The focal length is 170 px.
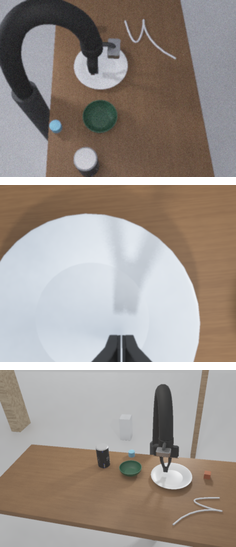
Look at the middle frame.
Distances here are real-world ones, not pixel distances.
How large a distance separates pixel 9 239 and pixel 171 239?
163 mm

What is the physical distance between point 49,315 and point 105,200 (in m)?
0.126

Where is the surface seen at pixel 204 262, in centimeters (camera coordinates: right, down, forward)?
(8.3, -1.1, 16.4)

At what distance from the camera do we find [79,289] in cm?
16.8

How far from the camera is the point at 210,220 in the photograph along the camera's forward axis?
0.162 metres

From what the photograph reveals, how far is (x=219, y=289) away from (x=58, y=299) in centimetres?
15.7

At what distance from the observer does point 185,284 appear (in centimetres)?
14.8

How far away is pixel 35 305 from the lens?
0.170m

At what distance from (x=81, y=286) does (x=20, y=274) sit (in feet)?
0.187

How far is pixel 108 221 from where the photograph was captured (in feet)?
0.496

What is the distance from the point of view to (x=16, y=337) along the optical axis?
0.543 ft

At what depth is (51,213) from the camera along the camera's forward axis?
0.172m

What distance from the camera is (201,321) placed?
0.540ft

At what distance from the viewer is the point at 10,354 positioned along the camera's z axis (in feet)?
0.536

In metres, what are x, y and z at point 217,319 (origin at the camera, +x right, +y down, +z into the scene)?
(0.097, 0.045, 0.164)

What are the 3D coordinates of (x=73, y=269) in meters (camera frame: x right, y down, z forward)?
(-0.043, -0.004, 0.168)

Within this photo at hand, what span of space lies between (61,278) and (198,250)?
136 mm
